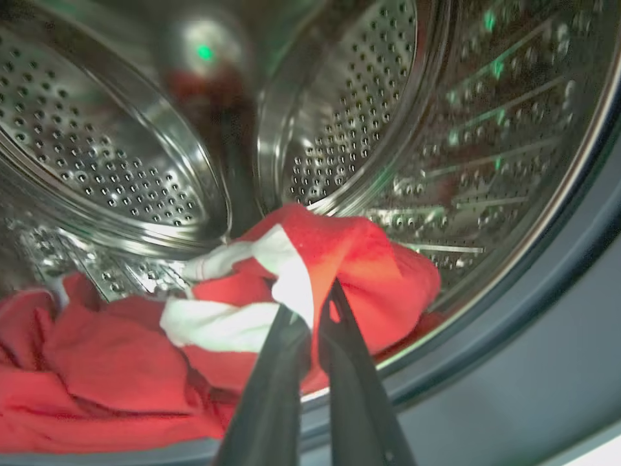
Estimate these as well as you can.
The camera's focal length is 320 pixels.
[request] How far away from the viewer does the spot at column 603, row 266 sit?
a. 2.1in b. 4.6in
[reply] b.
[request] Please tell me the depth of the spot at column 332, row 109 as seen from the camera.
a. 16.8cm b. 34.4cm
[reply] b.
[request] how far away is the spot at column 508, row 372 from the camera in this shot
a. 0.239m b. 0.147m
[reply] b.
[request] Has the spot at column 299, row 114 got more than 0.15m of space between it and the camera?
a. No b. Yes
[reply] b.
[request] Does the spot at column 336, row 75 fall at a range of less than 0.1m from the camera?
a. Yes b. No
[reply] b.
